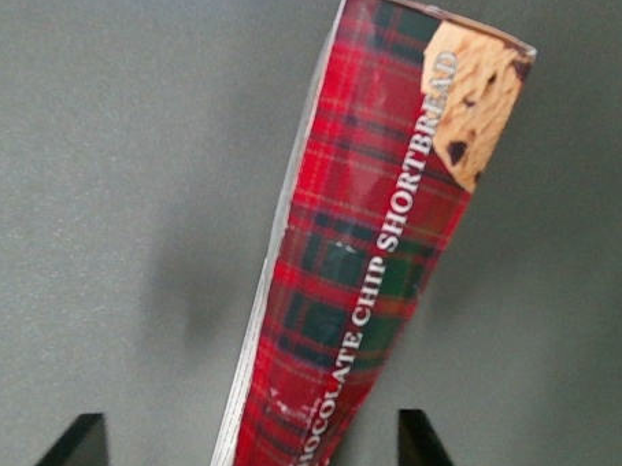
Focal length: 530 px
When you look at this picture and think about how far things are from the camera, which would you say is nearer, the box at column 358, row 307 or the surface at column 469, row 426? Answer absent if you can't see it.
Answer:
box at column 358, row 307
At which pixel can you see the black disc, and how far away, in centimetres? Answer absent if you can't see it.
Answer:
absent
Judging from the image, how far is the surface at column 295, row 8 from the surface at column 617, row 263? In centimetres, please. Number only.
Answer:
15.3
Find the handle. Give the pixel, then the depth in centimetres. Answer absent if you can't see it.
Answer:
absent
